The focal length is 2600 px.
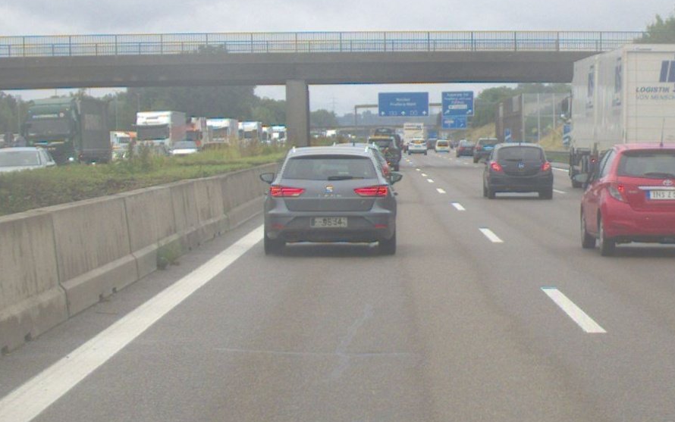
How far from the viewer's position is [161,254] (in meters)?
27.8

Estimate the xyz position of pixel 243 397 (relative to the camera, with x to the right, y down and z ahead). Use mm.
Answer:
(-545, 1084, 15220)

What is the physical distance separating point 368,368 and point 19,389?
2.63 meters

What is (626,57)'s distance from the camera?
74123 millimetres

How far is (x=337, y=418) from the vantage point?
1415cm

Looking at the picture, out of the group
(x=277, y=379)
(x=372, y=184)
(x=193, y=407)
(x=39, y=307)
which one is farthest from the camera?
(x=372, y=184)

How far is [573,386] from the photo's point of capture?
15.9 metres

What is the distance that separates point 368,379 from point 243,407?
152cm

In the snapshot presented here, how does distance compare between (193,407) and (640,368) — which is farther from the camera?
(640,368)

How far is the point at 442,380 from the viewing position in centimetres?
1637

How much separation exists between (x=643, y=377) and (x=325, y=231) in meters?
15.6

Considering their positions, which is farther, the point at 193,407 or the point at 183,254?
the point at 183,254

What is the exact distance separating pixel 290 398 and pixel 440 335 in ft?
15.9

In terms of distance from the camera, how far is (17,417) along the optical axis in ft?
46.2

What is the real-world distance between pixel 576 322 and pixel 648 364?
12.6ft

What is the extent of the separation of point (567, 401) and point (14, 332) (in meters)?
4.37

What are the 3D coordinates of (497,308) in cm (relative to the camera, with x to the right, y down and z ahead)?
(142, 86, 2297)

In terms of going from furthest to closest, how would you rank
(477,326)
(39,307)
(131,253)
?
(131,253) > (477,326) > (39,307)

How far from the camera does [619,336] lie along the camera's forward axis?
19.7 metres

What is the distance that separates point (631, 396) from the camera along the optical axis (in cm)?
1534

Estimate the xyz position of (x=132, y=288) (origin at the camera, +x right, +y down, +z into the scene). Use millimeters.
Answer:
(-1922, 717, 24380)

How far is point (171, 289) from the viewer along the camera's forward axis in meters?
25.3

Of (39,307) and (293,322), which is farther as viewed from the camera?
(293,322)
